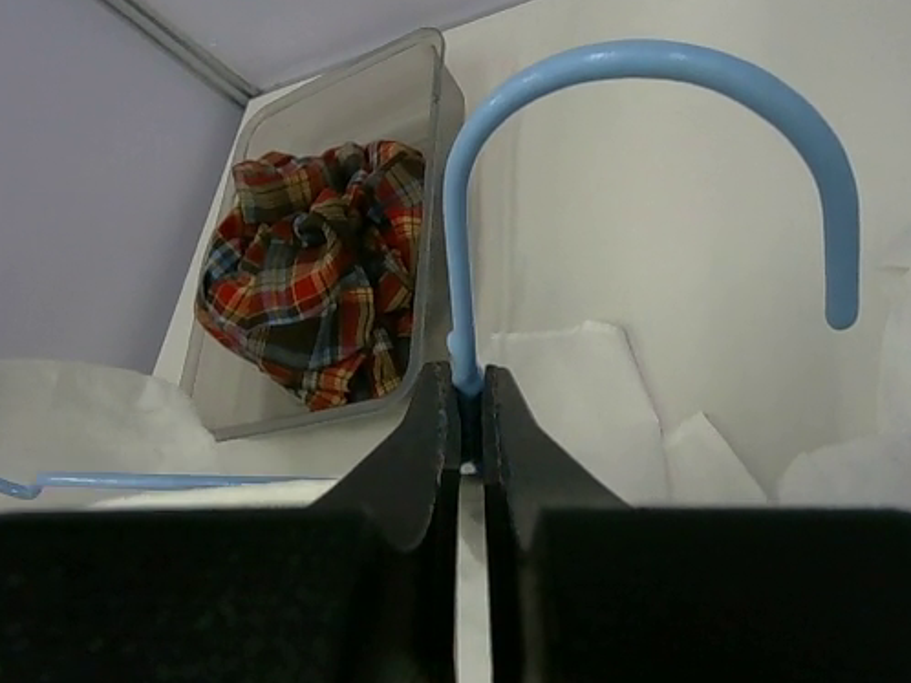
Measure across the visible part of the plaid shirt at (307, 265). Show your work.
Actual size: about 23.8 cm
Endpoints: (296, 394), (318, 156)
Size in pixels = sqrt((318 - 296)^2 + (394 - 156)^2) = 239 px
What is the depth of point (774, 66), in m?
0.608
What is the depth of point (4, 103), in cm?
83.4
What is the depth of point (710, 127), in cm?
61.9
